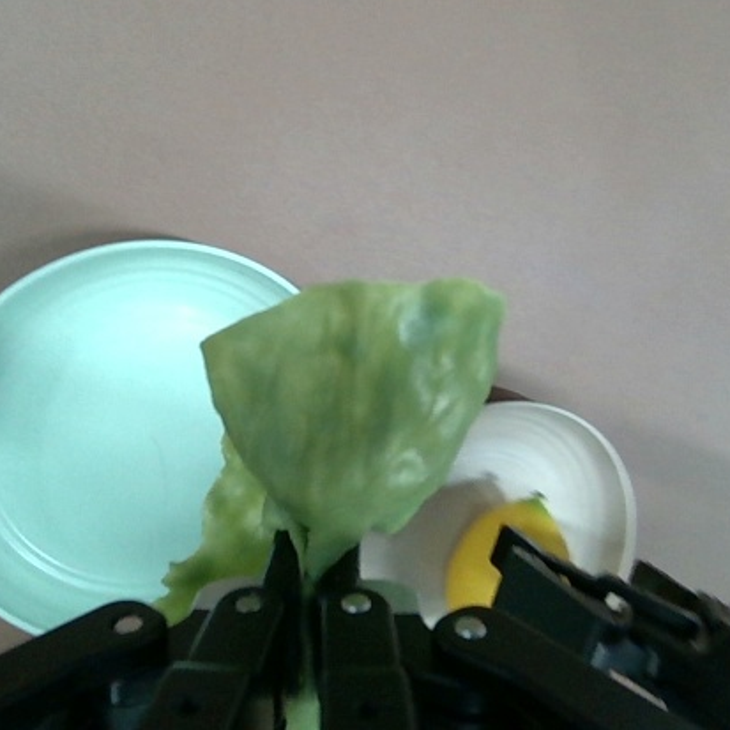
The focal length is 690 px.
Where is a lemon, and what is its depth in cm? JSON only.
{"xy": [472, 578], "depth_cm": 34.1}
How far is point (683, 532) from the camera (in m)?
0.44
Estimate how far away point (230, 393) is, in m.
0.14
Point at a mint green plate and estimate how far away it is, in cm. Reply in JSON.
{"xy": [68, 456], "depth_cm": 30.2}
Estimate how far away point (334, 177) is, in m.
0.33
